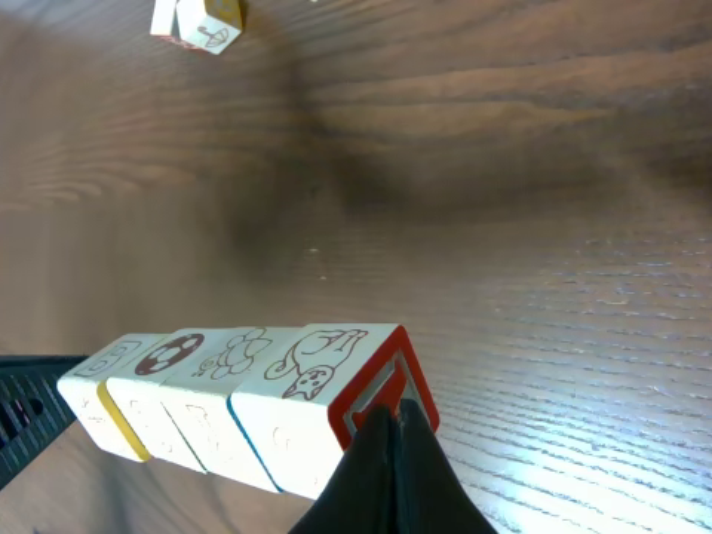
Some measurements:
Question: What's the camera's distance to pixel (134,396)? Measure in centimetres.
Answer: It's 13.8 cm away.

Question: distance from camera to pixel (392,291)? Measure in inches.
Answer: It's 9.6 in away.

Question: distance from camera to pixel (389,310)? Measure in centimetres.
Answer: 24.4 cm.

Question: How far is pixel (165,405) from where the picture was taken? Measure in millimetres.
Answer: The camera is 130 mm from pixel (165,405).

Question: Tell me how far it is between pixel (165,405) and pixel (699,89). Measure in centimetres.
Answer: Estimated: 19.7 cm.

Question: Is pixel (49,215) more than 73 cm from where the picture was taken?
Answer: no

